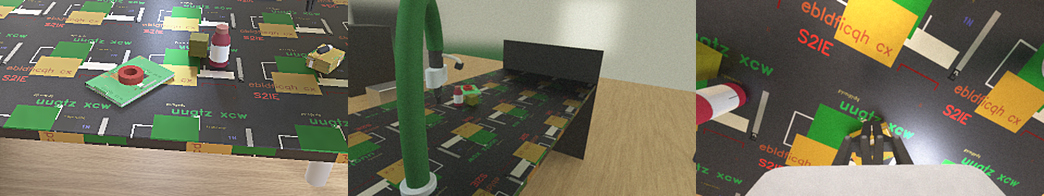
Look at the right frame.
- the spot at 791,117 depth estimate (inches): 11.3
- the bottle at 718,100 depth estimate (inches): 8.8
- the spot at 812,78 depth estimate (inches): 10.2
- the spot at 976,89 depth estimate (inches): 10.4
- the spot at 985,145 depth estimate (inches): 12.0
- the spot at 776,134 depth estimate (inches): 11.8
